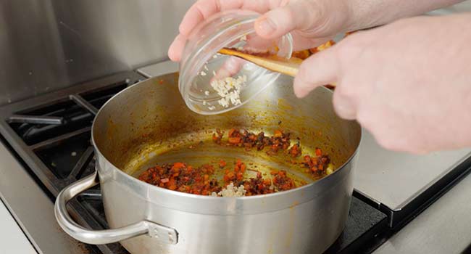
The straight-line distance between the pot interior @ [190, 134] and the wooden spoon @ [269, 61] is twenty-seven centimetres.
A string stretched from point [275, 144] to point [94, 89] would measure twenty-six centimetres.
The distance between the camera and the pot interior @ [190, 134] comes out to eighty-nine centimetres.
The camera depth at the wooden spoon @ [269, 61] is sixty-five centimetres.
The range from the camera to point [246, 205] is fifty-eight centimetres.
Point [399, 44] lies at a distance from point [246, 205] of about eighteen centimetres.
